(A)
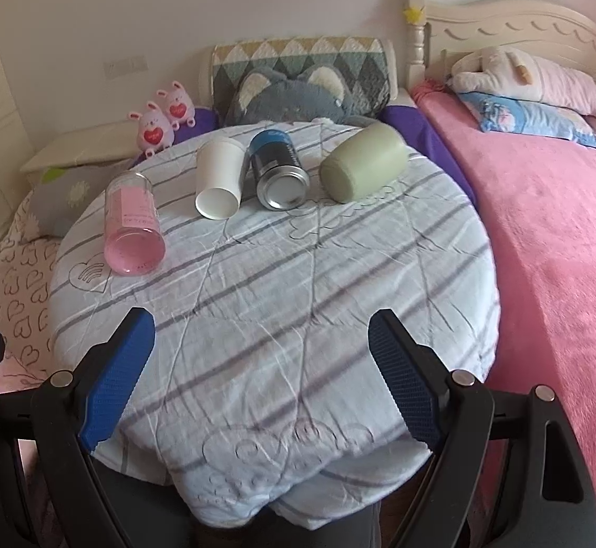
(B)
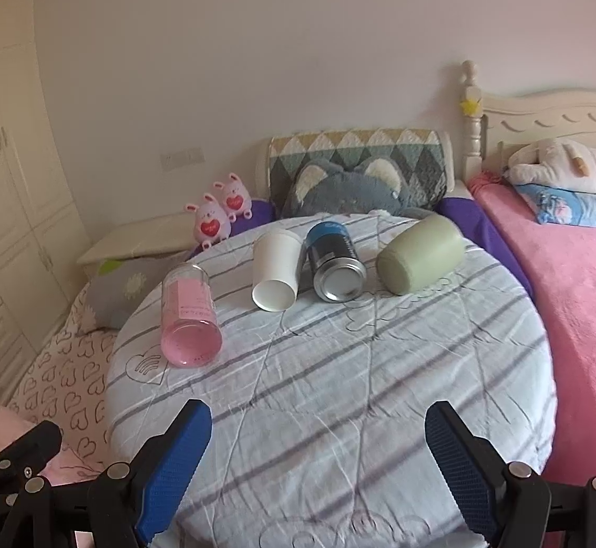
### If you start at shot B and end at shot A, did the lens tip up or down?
down

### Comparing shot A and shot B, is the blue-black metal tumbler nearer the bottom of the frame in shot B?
yes

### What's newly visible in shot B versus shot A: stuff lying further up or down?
up

